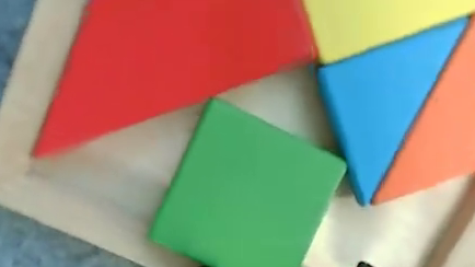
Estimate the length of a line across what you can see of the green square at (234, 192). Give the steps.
Real size ≈ 3.5 cm
Opposite edges: (179, 167), (315, 230)
Size in the image = √((315 − 179)² + (230 − 167)²) = 150 px
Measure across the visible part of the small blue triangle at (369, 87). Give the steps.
Real size ≈ 2.3 cm
Opposite edges: (328, 64), (417, 113)
Size in the image = √((417 − 328)² + (113 − 64)²) = 102 px
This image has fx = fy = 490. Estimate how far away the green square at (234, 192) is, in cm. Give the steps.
Distance = focal length × real size ÷ size in the image = 490 × 3.5 ÷ 150 = 11.4 cm
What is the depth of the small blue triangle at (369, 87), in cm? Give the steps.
Distance = focal length × real size ÷ size in the image = 490 × 2.3 ÷ 102 = 11.0 cm
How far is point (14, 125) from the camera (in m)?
0.112
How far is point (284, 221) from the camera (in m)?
0.117
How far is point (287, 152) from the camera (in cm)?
11.4
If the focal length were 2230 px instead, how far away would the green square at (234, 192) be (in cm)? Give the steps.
Distance = focal length × real size ÷ size in the image = 2230 × 3.5 ÷ 150 = 52.0 cm
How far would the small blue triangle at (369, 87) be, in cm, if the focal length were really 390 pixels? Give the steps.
Distance = focal length × real size ÷ size in the image = 390 × 2.3 ÷ 102 = 8.8 cm
